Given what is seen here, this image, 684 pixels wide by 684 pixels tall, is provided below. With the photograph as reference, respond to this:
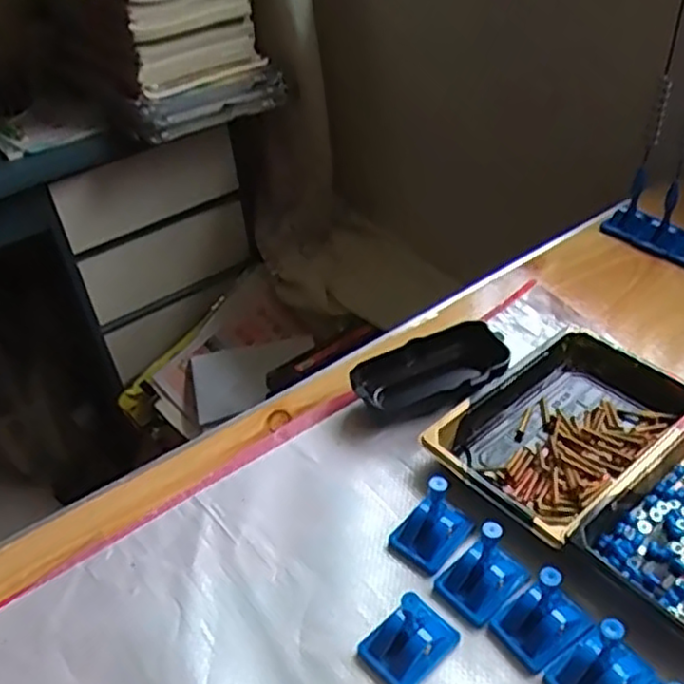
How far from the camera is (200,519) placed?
17.29 inches

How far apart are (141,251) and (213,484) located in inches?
30.65

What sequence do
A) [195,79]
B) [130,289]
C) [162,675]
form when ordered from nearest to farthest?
[162,675]
[195,79]
[130,289]

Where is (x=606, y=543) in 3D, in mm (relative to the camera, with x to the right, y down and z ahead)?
(147, 112, 397)

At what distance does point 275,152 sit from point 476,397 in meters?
0.893

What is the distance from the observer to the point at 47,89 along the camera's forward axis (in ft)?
3.807

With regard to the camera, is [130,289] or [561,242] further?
[130,289]

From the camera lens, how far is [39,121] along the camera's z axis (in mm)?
1150

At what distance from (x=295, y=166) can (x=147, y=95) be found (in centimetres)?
31.4

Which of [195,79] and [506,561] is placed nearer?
[506,561]

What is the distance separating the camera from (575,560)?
0.381 m

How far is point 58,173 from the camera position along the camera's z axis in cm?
100.2

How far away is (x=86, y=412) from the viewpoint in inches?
56.72

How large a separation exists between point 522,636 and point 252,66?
952mm

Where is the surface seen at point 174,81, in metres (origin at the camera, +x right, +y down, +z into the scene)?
(-0.242, -0.377, 1.029)

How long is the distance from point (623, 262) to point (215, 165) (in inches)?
28.15

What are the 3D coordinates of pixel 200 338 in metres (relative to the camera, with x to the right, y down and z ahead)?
(-0.246, -0.006, 1.240)

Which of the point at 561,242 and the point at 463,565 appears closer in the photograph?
the point at 463,565

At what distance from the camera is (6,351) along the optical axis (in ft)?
4.851

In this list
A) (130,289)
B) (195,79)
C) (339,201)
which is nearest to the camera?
(195,79)

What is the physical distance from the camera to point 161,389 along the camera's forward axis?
120.1 centimetres

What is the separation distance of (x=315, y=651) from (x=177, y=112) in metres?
0.827

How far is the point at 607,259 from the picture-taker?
24.76 inches
